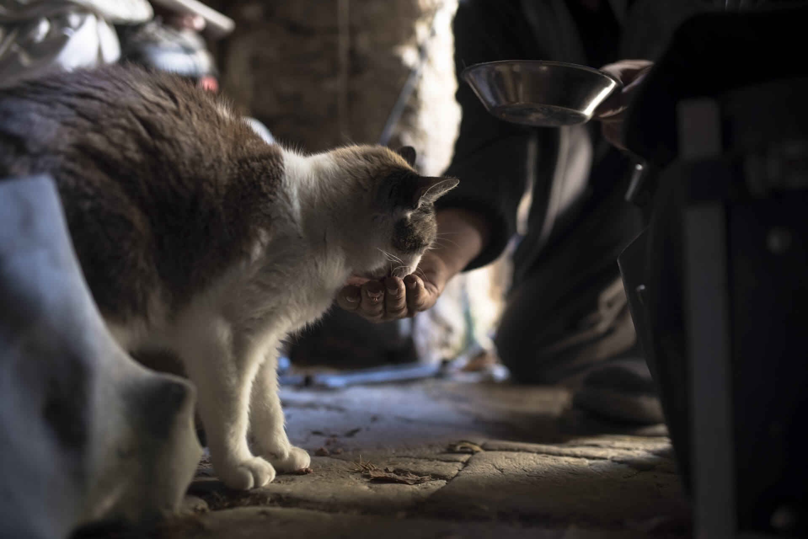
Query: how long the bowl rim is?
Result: approx. 6.1 inches
